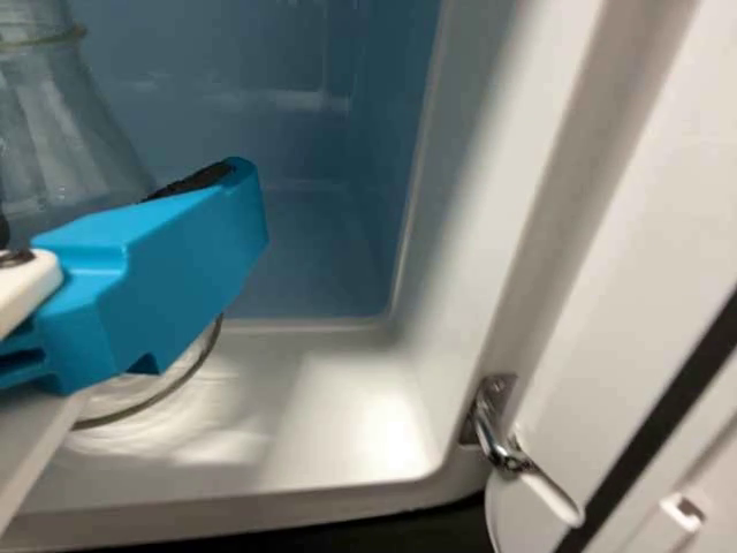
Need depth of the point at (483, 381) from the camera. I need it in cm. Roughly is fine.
Roughly 16 cm from the viewpoint.

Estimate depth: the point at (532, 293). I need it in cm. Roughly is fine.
Maybe 13 cm.

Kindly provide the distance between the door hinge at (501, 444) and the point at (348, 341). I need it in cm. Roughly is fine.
Straight line: 9 cm.

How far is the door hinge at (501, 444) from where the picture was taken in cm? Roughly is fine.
15 cm from the camera.

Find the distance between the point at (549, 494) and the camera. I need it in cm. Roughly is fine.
Estimated at 15 cm.

